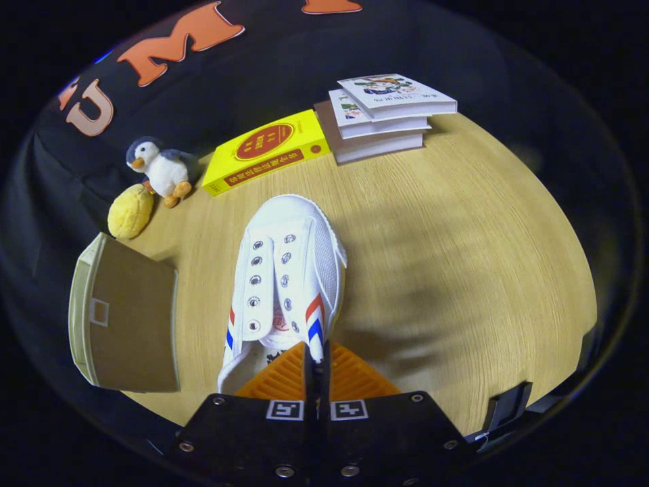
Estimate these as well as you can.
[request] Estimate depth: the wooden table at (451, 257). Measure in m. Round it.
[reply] 0.21 m.
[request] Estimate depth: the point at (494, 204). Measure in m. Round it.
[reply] 0.23 m.
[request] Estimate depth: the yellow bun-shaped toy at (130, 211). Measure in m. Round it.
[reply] 0.40 m.
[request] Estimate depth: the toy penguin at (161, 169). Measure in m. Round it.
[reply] 0.39 m.
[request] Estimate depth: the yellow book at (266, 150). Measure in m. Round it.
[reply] 0.38 m.
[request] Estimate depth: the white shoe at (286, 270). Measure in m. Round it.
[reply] 0.15 m.
